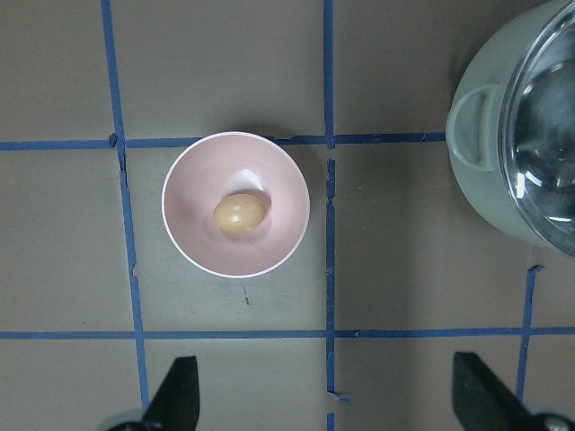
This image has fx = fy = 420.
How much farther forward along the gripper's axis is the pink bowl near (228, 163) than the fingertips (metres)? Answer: Around 0.314 metres.
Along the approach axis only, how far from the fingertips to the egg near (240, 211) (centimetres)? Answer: Around 29.0 centimetres.
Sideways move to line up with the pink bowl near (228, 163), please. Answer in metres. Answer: 0.081 metres left.
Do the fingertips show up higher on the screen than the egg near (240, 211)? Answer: No.
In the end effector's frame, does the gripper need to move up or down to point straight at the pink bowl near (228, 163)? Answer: Up.
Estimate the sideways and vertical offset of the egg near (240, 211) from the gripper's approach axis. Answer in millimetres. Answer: 66 millimetres left, 33 millimetres up.
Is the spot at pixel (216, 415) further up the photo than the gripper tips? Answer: No.
